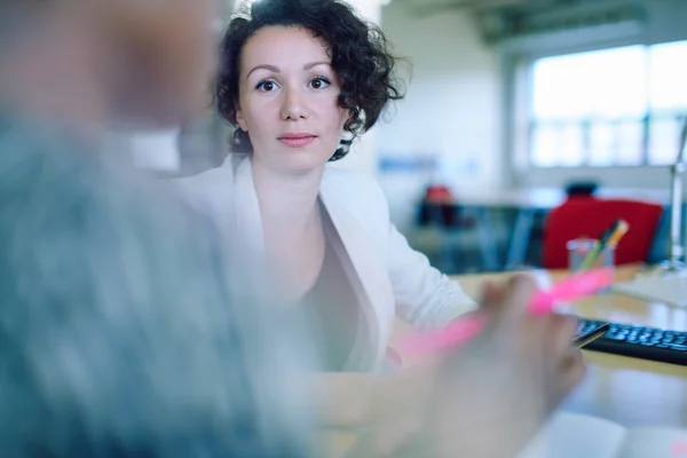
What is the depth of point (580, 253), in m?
0.929
